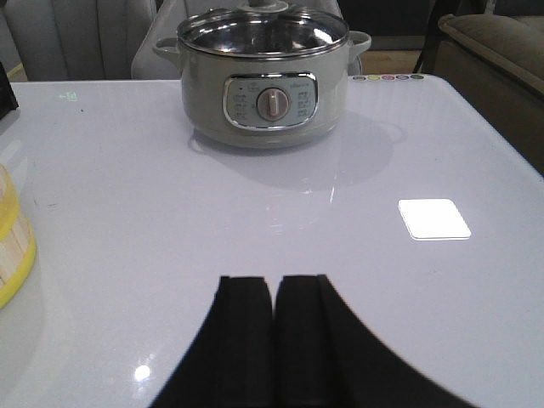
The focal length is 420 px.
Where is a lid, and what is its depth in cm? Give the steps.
Location: (297, 30)
Endpoints: (178, 37), (347, 28)
Size in the image = √((347 - 178)² + (37 - 28)²) = 169 px
Actual size ≈ 23.2 cm
Distance from the camera = focal length · actual size / size in the image = 420 · 23.2 / 169 = 57.7 cm
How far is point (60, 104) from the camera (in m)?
0.73
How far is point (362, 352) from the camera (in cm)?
8.4
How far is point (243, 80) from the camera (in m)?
0.51
